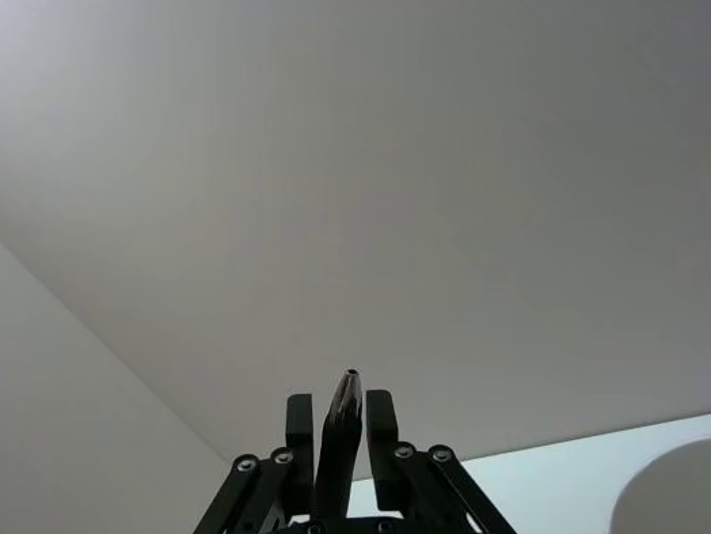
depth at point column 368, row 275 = 462mm.
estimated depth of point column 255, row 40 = 371mm.
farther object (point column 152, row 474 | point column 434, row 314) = Point column 152, row 474.
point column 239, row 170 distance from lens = 452mm.
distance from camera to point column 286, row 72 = 377mm.
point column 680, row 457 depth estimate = 263mm.
